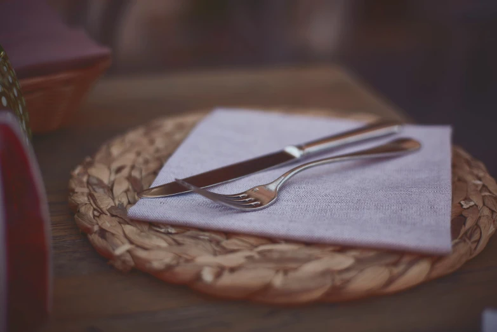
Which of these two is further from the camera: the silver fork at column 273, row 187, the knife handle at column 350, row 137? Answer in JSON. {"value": "knife handle"}
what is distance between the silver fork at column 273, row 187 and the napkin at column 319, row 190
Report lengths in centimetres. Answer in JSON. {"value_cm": 3.5}
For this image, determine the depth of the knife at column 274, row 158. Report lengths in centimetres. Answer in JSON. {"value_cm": 50.6}
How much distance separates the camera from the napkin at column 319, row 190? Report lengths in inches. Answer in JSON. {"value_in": 18.3}
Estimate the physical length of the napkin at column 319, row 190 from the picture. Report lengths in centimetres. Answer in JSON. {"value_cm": 20.9}
